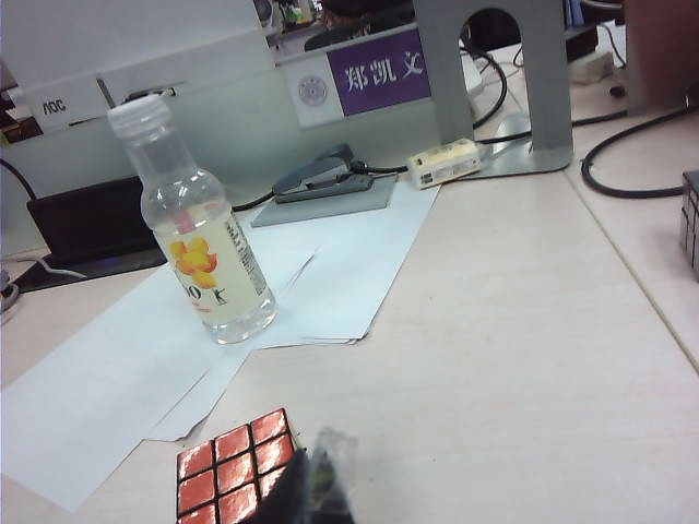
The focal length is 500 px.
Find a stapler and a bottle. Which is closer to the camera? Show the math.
Stapler: pixel (329, 175), depth ≈ 63.2 cm
Bottle: pixel (186, 204), depth ≈ 36.5 cm
Comparison: 36.5 < 63.2
Closer to the camera: bottle
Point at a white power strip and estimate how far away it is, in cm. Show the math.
Location: (440, 164)
Endpoints: (409, 174), (478, 151)
Apparent size = √((478 - 409)² + (174 - 151)²) = 73 px
Actual size ≈ 8.1 cm
Distance from the camera = focal length · actual size / apparent size = 500 · 8.1 / 73 = 55.5 cm
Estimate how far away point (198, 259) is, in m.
0.38
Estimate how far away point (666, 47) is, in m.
0.56
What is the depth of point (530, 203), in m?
0.49
